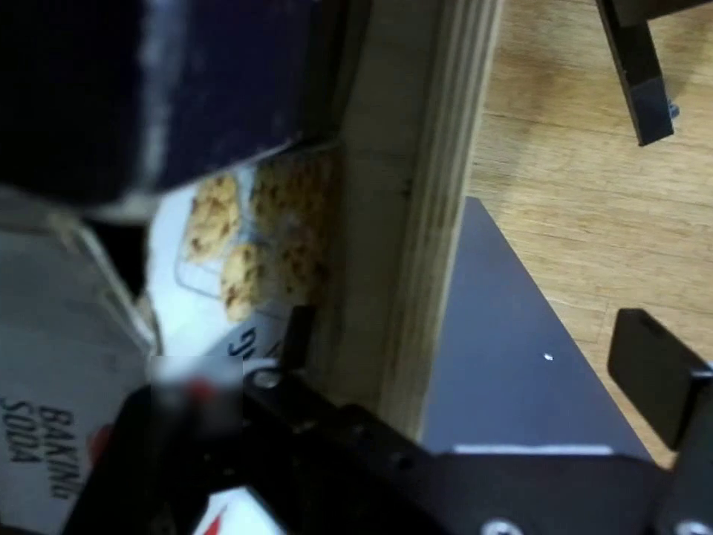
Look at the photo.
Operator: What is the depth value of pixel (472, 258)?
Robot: Close to 77.1 centimetres.
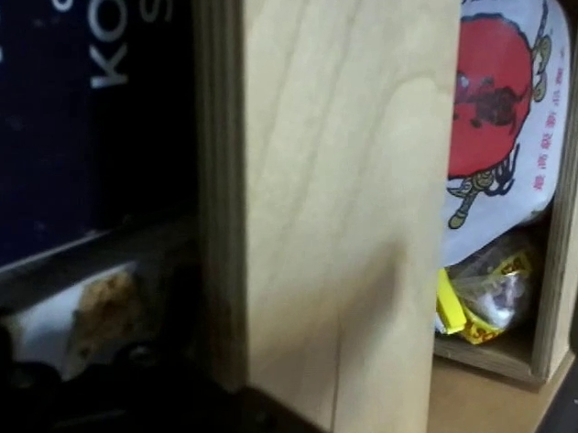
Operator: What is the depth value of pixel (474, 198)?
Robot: Close to 35.2 centimetres.
